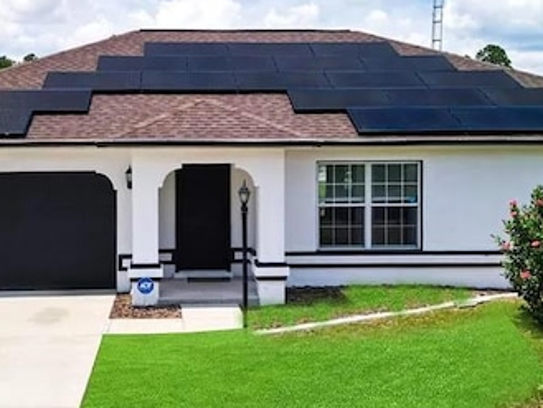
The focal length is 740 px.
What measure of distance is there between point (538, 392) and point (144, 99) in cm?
1038

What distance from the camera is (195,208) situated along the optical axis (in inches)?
583

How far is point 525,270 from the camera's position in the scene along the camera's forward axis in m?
10.4

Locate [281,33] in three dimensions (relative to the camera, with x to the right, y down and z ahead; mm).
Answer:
(277, -4738, 20650)

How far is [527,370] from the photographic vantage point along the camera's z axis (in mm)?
8326

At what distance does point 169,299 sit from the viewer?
1270 cm

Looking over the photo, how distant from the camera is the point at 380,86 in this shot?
52.9 feet

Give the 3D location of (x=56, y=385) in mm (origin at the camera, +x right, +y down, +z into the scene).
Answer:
(-2353, 1991, 8173)

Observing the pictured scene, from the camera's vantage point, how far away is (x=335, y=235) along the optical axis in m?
14.0

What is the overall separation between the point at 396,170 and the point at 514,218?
359 centimetres

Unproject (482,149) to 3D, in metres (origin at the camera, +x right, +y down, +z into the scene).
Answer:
(3.99, -1.03, 13.99)

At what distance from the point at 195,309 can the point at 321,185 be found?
350cm

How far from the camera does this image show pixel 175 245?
14.8m

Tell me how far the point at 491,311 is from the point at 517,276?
4.07ft

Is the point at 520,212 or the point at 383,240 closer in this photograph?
the point at 520,212

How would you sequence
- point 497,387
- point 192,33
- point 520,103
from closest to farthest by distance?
point 497,387 → point 520,103 → point 192,33

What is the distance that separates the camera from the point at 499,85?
1651cm

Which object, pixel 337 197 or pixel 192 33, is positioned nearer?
pixel 337 197

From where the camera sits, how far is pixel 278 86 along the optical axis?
1618cm

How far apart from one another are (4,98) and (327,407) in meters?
10.6

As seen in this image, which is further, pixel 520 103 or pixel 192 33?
pixel 192 33

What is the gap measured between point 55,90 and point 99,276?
14.1 feet

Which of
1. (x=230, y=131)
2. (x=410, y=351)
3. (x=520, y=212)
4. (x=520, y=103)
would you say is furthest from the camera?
(x=520, y=103)
